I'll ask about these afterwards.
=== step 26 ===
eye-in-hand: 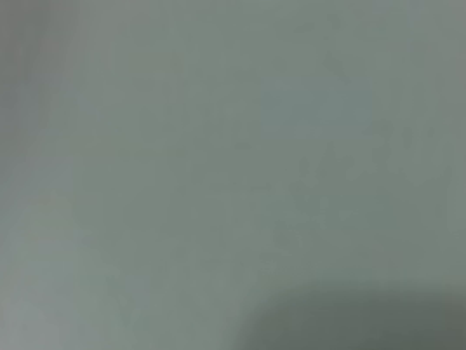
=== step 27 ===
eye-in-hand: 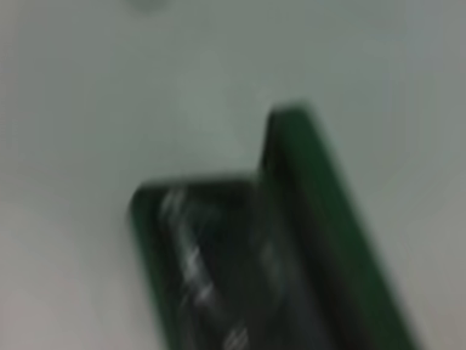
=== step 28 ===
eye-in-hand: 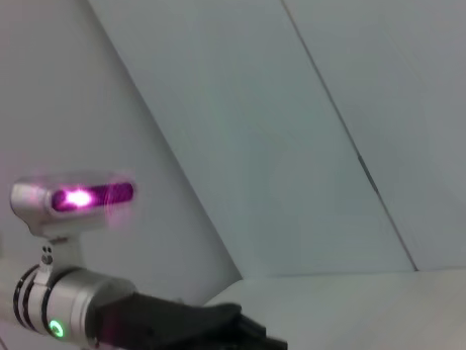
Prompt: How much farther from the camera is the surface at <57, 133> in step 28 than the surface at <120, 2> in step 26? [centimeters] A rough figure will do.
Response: 59 centimetres

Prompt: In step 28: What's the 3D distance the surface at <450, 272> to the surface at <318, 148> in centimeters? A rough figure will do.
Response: 20 centimetres

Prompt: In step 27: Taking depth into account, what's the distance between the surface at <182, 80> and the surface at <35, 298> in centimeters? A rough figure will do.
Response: 14 centimetres

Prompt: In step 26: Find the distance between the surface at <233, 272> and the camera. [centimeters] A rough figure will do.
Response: 24 centimetres

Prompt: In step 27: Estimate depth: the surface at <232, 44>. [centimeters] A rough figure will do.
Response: 41 centimetres

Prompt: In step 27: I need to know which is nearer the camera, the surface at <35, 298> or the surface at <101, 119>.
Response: the surface at <35, 298>

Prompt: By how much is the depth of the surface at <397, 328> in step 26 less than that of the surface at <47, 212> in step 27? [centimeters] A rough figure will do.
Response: 8 centimetres

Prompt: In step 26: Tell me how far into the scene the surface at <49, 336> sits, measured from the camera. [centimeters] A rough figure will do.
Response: 23 centimetres

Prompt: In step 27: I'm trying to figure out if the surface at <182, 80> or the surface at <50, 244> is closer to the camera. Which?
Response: the surface at <50, 244>

